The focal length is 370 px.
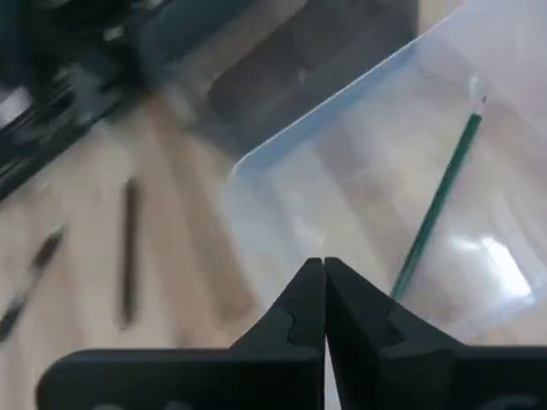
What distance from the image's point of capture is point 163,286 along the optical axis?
321 millimetres

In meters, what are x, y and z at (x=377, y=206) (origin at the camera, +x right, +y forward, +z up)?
(0.074, 0.258, -0.001)

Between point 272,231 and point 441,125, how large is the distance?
0.145 meters

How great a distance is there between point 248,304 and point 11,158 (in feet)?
1.244

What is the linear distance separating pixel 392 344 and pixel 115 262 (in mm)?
343

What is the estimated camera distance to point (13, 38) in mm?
205

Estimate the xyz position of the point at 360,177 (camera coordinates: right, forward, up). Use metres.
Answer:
(0.064, 0.271, 0.021)

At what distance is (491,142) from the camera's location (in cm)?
23.6

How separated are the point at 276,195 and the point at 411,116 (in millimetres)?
119

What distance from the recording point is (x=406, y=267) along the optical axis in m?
0.235

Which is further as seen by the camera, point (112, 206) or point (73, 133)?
point (73, 133)

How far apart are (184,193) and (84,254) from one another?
0.421 ft

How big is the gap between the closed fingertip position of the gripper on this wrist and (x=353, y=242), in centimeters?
15.6

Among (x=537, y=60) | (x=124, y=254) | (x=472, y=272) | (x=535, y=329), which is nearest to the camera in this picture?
(x=535, y=329)

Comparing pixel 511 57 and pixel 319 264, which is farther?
pixel 511 57

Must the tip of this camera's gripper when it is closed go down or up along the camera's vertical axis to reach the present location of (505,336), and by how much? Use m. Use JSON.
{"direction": "down", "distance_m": 0.055}

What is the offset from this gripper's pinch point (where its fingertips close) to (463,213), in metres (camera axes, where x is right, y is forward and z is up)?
(0.107, 0.123, 0.014)

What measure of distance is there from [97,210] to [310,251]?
0.800 ft

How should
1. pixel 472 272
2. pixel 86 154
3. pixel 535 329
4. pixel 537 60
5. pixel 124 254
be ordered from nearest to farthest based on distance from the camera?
pixel 535 329 → pixel 472 272 → pixel 537 60 → pixel 124 254 → pixel 86 154

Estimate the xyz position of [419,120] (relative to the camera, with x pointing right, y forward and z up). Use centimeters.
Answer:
(10.6, 26.3, 6.1)

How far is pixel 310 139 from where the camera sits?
0.301 metres

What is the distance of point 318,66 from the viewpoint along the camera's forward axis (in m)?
0.320

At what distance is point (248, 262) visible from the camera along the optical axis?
0.291 meters

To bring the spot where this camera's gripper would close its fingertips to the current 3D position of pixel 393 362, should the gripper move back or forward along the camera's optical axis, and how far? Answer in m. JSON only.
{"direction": "back", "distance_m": 0.057}

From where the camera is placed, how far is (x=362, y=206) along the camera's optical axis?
263mm

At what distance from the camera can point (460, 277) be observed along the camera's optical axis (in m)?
0.222

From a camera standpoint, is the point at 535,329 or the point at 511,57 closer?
the point at 535,329
